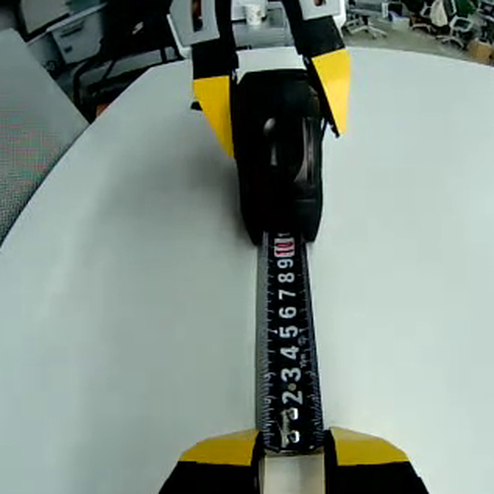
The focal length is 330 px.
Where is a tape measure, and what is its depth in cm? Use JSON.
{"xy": [290, 415], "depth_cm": 11.4}
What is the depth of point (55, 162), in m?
0.31
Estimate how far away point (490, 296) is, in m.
0.16
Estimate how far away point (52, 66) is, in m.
1.03
